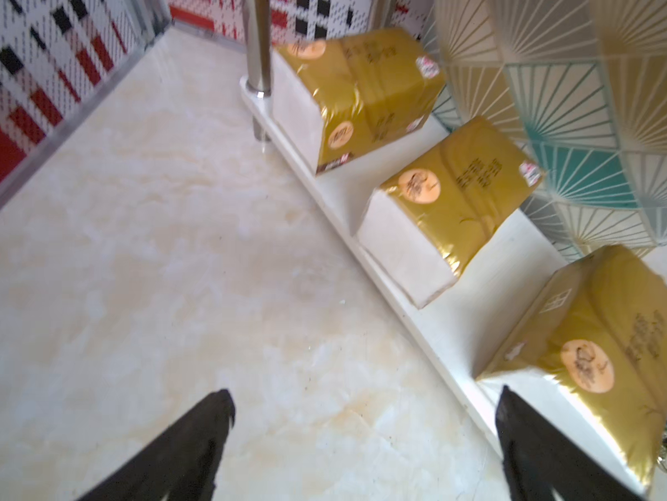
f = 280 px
(1) Work out how far the spot at pixel (529, 259) is from the camera's viewpoint.
Solution: Roughly 28.4 cm.
(2) Which of the spot at pixel (561, 442) and the spot at pixel (180, 380) is at the greater distance from the camera?
Solution: The spot at pixel (180, 380).
(3) In this picture, how far from the camera is the spot at pixel (322, 296)?
Solution: Roughly 29.9 cm.
(4) distance from camera to the spot at pixel (168, 46)?
Solution: Roughly 41.5 cm.
(5) Depth reading at the spot at pixel (436, 459)?
Solution: Roughly 25.1 cm.
